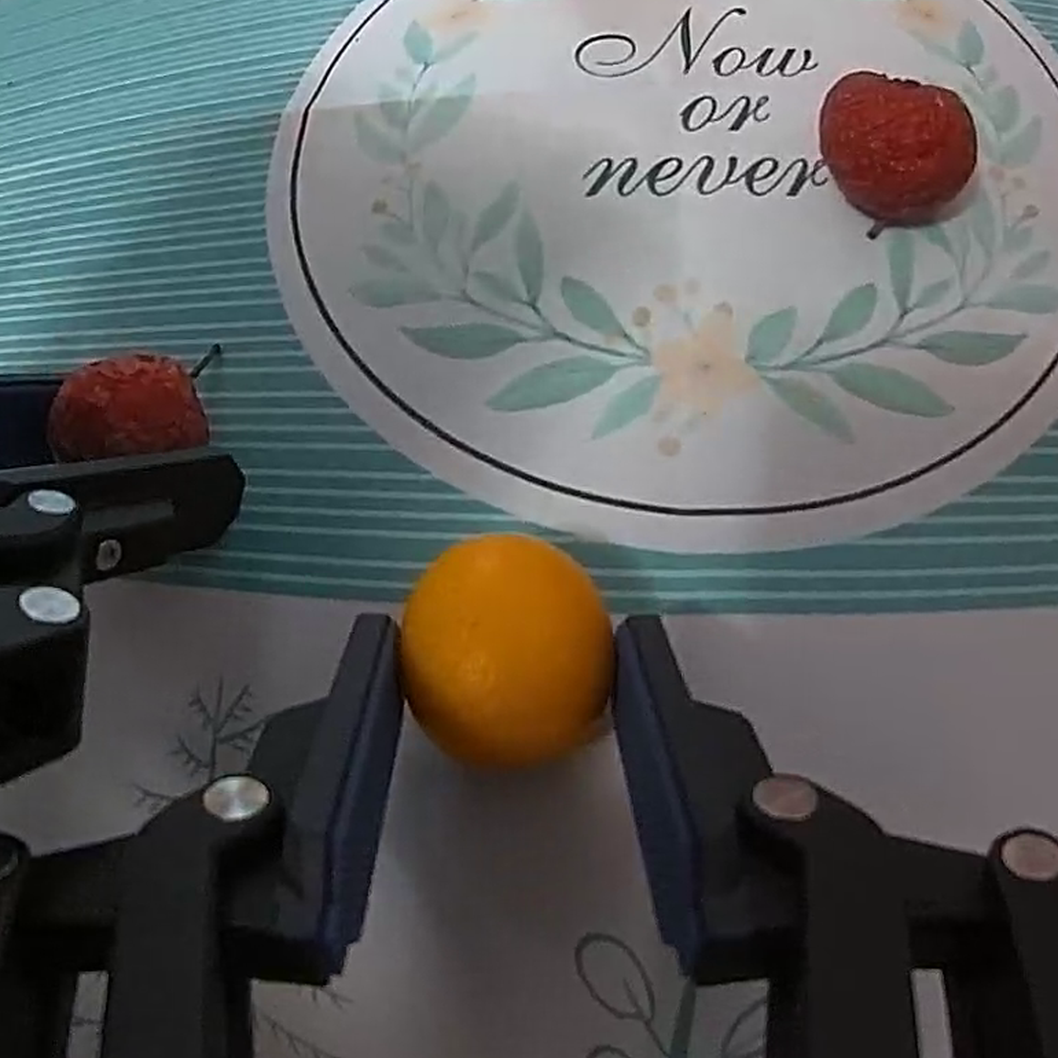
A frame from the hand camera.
The estimated width of the orange at (x=506, y=661) is 0.029 m.
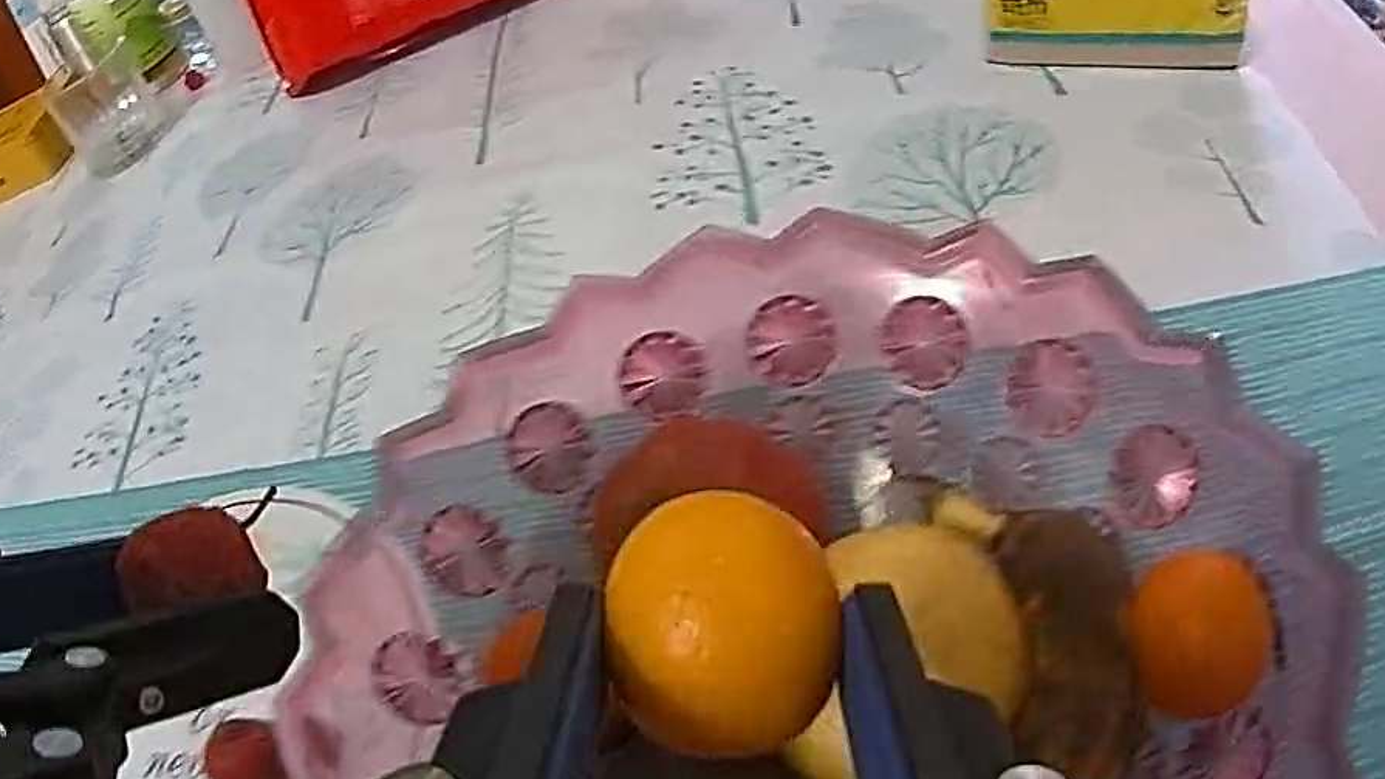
The estimated width of the round orange at (x=721, y=600) is 0.028 m.
